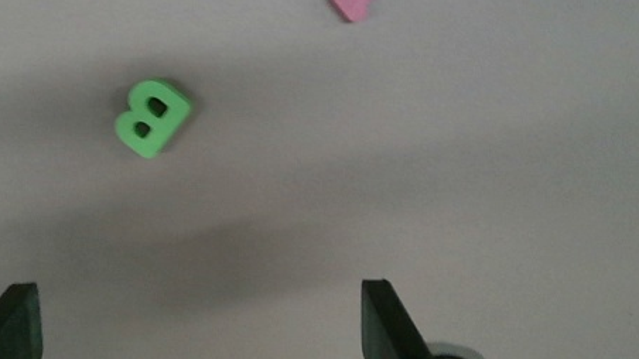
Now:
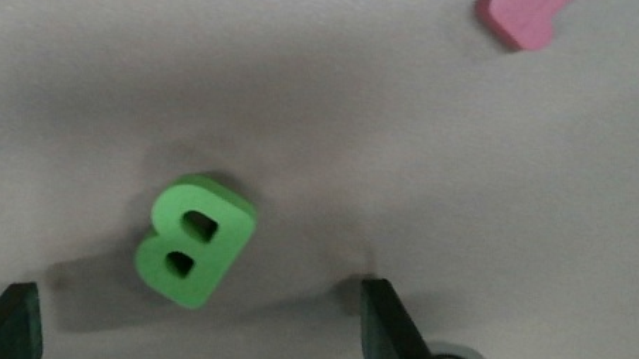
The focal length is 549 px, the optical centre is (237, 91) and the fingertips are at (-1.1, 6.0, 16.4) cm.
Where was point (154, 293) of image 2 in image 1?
[125, 147]
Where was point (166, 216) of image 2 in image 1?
[136, 98]
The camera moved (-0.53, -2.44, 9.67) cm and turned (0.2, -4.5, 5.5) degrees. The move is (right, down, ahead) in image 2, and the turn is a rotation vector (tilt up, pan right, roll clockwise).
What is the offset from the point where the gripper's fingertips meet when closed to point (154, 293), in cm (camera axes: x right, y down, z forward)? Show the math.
In image 1: (125, 147)
Lens distortion: small
Corrected for the turn = (125, 147) rotated by (-0.2, 4.5, -5.5) degrees = (175, 157)
Parallax in y = 157 - 293 = -136 px
Pixels from centre = 157 - 91 = 66 px
Depth = (focal length × move down - pixels from centre × move ahead) / parallax = (549 × (-2.44) - 66 × 9.67) / (-136) = (-1339.56 - 638.22) / (-136) = -1977.78 / (-136) = 14.5 cm
Right of the camera = (x - centre x) × depth / focal length = (154 - 237) × 14.5 / 549 = -2.2 cm
Down from the camera = (y - centre y) × depth / focal length = (293 - 91) × 14.5 / 549 = 5.3 cm
Offset = (right, down, depth) - fingertips = (-2.2, 5.3, 14.5) - (-1.1, 6.0, 16.4) = (-1.1, -0.7, -1.9) cm
Between the fingers? yes
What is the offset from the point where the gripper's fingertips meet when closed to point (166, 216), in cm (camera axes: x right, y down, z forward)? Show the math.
In image 1: (136, 98)
Lens distortion: small
Corrected for the turn = (136, 98) rotated by (-0.2, 4.5, -5.5) degrees = (181, 107)
Parallax in y = 107 - 216 = -109 px
Pixels from centre = 107 - 91 = 16 px
Depth = (focal length × move down - pixels from centre × move ahead) / parallax = (549 × (-2.44) - 16 × 9.67) / (-109) = (-1339.56 - 154.72) / (-109) = -1494.28 / (-109) = 13.7 cm
Right of the camera = (x - centre x) × depth / focal length = (166 - 237) × 13.7 / 549 = -1.8 cm
Down from the camera = (y - centre y) × depth / focal length = (216 - 91) × 13.7 / 549 = 3.1 cm
Offset = (right, down, depth) - fingertips = (-1.8, 3.1, 13.7) - (-1.1, 6.0, 16.4) = (-0.7, -2.9, -2.7) cm
Between the fingers? no
